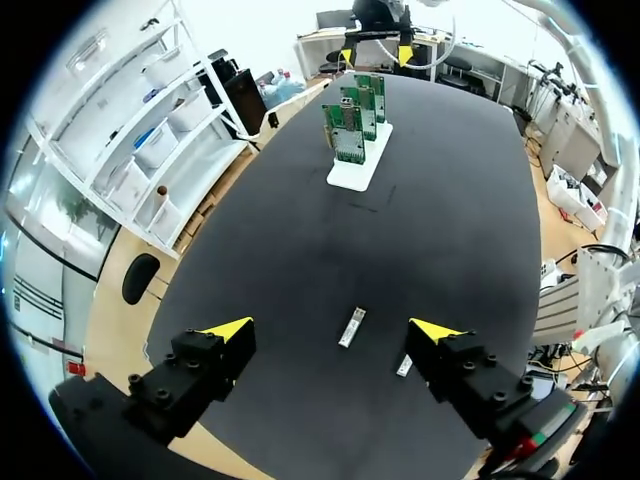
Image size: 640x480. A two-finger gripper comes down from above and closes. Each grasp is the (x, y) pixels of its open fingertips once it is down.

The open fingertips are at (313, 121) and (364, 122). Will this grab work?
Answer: No

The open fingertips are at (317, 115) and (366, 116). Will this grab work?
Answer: Yes

